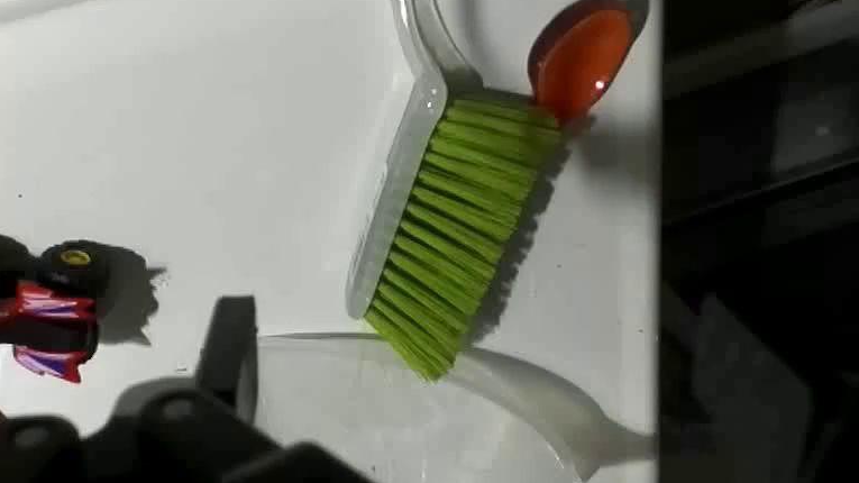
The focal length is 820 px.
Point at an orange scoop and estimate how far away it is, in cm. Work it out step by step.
Position in the image: (585, 60)
Edge pixels: (547, 23), (619, 71)
Size in the image = √((619 − 547)² + (71 − 23)²) = 87 px
Actual size ≈ 4.0 cm
Depth = focal length × actual size ÷ size in the image = 820 × 4.0 ÷ 87 = 37.7 cm
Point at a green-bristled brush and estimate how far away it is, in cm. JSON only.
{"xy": [462, 227], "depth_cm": 36.0}
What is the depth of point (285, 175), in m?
0.375
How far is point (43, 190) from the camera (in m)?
0.359
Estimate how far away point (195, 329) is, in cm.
41.2
